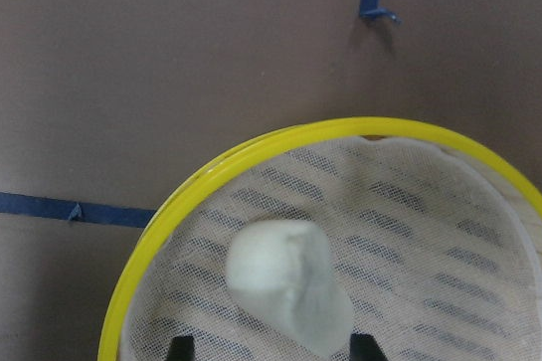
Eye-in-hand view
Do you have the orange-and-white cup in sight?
nope
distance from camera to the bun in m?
Maybe 0.212m.
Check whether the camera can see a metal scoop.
nope
